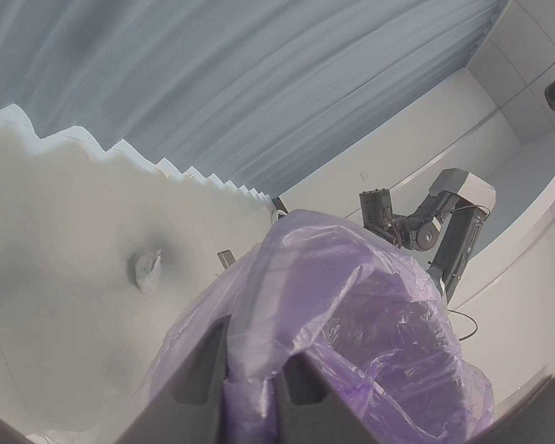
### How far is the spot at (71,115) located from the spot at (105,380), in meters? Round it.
0.63 meters.

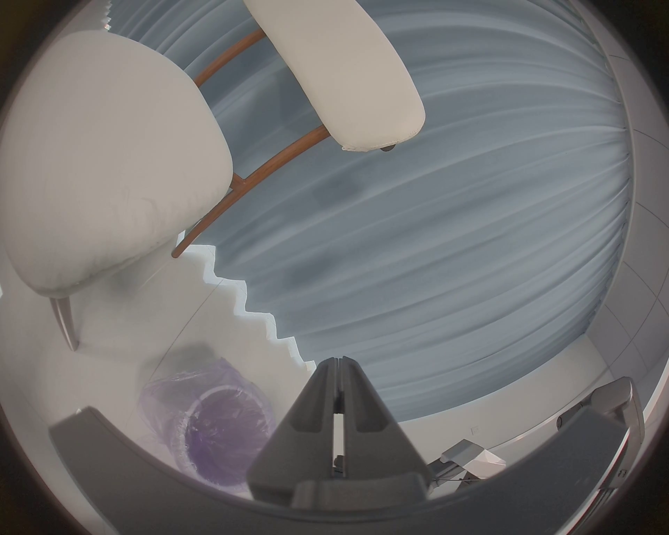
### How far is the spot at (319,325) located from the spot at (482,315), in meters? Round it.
0.77 meters.

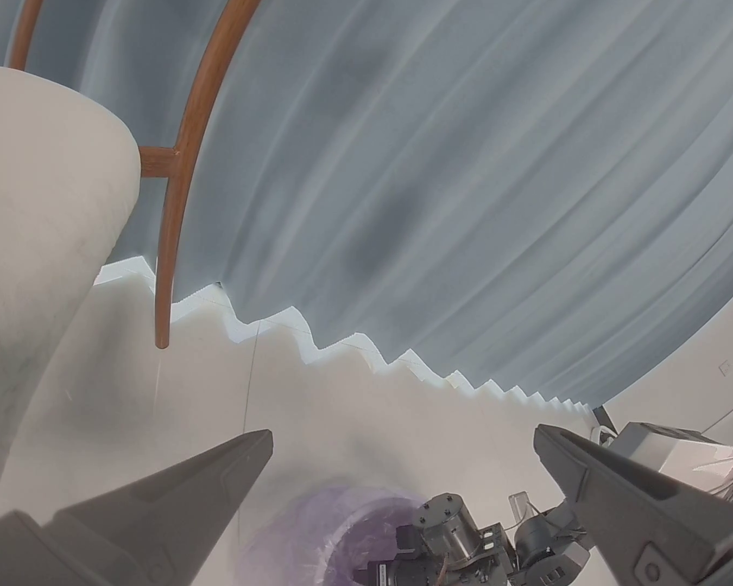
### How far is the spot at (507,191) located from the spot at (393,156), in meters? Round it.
0.26 meters.

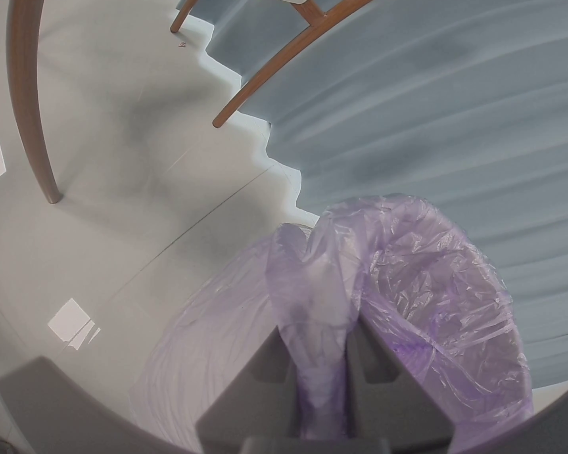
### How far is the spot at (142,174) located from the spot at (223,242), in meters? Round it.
0.24 meters.

